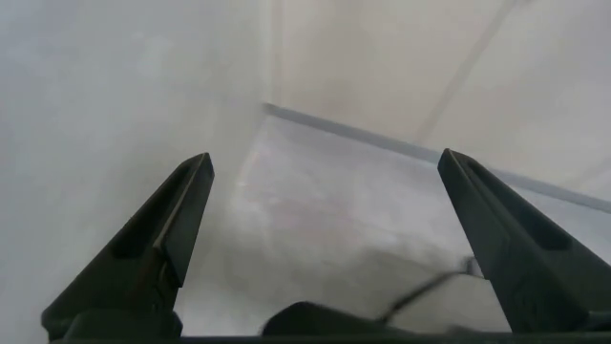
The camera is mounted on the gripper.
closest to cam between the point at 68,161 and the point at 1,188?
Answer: the point at 1,188
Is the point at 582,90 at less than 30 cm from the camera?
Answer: no
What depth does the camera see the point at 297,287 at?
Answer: 71 cm
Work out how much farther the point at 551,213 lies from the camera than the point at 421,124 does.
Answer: 12 cm
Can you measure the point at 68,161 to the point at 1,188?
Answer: 6 cm
